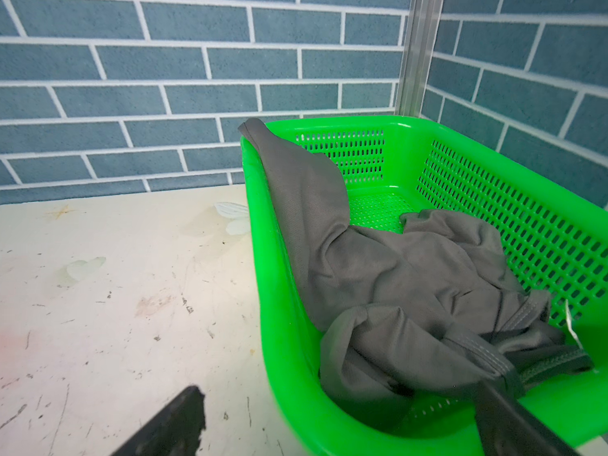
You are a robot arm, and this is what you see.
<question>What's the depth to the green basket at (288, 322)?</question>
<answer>5.1 inches</answer>
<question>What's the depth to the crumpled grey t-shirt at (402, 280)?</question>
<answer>9.2 inches</answer>
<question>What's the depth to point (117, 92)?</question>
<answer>15.8 inches</answer>
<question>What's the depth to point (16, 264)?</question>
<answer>12.8 inches</answer>
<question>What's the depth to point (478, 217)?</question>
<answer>11.4 inches</answer>
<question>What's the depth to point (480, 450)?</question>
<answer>3.4 inches</answer>
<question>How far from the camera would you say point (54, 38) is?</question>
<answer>14.4 inches</answer>
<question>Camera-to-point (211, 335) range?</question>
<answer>9.5 inches</answer>
